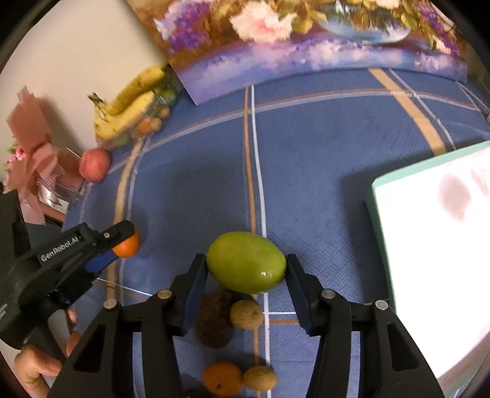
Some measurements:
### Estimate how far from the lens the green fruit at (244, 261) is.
approx. 10.0 cm

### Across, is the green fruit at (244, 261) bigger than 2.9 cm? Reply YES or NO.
YES

